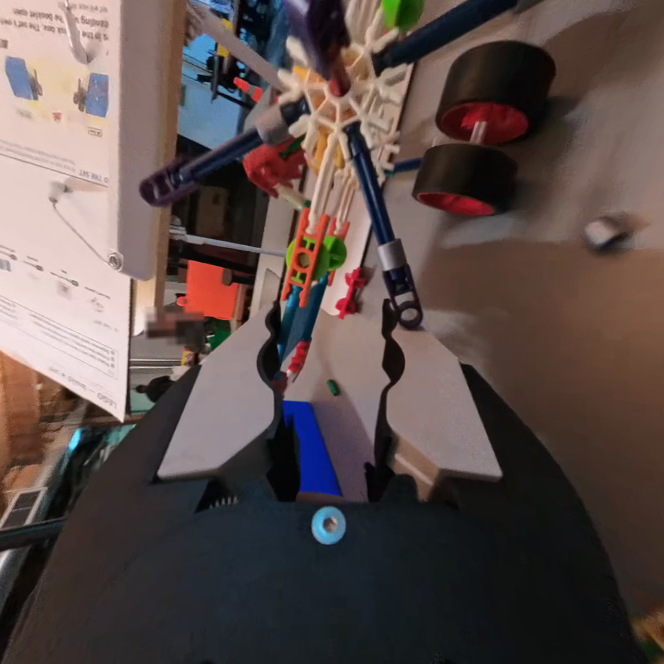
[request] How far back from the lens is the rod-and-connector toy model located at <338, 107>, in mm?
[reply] 84 mm
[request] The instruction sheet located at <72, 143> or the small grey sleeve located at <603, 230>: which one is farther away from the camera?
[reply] the instruction sheet
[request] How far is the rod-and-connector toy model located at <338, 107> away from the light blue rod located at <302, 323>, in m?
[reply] 0.076 m
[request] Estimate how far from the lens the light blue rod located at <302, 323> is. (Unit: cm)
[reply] 12.2 cm
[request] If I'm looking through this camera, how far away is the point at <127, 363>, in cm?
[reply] 24.5 cm
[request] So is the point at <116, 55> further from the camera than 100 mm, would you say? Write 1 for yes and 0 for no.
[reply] 1
